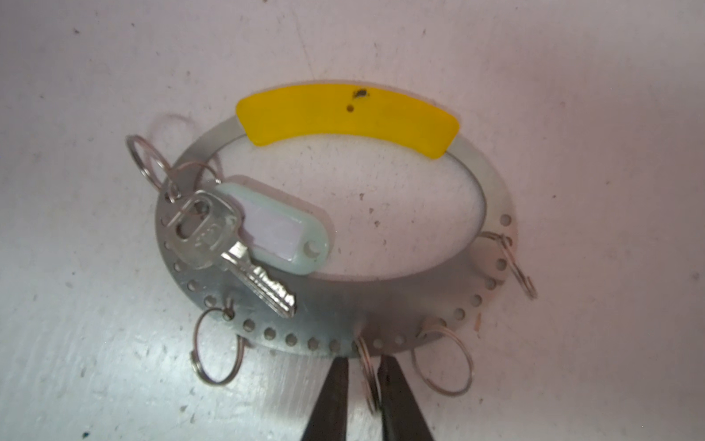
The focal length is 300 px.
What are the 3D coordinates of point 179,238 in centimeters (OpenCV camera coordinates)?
(-6.4, 0.6, 11.3)

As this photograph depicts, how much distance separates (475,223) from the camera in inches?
4.54

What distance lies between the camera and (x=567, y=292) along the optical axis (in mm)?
117

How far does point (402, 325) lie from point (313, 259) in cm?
4.1

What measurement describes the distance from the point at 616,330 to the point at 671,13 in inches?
4.87

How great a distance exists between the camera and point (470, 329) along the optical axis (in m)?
0.12

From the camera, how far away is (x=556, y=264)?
0.12 meters

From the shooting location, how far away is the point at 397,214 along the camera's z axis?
115mm

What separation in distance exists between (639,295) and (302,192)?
0.14 metres

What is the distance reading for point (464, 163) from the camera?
0.11m

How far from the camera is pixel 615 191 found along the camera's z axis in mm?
116

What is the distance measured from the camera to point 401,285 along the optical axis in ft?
0.37

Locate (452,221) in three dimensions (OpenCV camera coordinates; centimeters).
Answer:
(3.9, 0.0, 11.5)

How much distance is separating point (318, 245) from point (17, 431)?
4.92 inches
